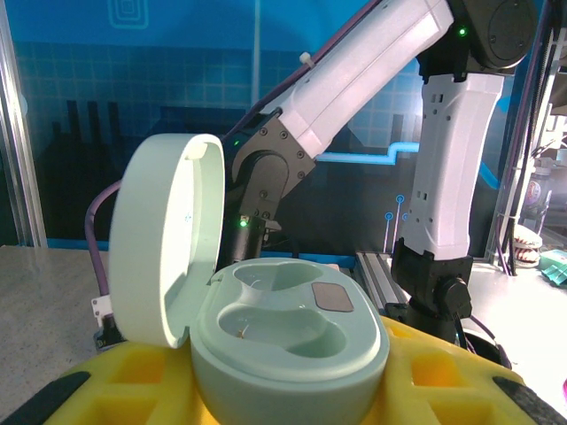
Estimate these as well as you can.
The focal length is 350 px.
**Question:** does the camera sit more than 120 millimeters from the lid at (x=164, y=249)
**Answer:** nope

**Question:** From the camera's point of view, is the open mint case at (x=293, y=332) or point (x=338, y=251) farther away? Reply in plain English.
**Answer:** Depth comparison of point (x=338, y=251) and the open mint case at (x=293, y=332): the farther is point (x=338, y=251).

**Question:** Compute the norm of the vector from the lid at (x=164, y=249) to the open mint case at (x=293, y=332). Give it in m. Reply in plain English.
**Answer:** The segment joining the lid at (x=164, y=249) and the open mint case at (x=293, y=332) has a length of 0.034 meters.

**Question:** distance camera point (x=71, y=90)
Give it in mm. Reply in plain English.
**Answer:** From the lens, point (x=71, y=90) is about 694 millimeters away.

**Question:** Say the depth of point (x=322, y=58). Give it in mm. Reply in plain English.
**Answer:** Point (x=322, y=58) lies at roughly 303 millimeters from the camera.

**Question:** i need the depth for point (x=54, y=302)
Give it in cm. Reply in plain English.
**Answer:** From the viewpoint of this photo, point (x=54, y=302) is 52.8 centimeters away.

